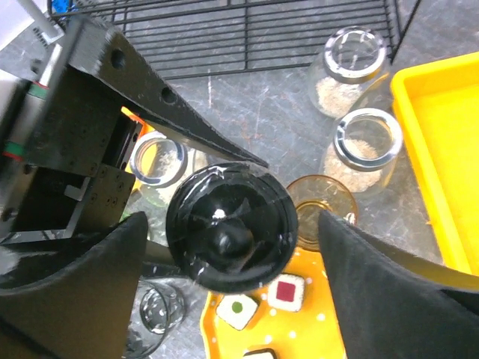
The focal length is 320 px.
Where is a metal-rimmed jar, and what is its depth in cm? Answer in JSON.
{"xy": [349, 66], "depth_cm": 36.9}
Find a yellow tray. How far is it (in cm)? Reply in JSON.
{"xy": [473, 106], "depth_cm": 42.8}
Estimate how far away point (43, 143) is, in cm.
12.2
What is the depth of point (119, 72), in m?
0.13
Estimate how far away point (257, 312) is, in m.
0.40
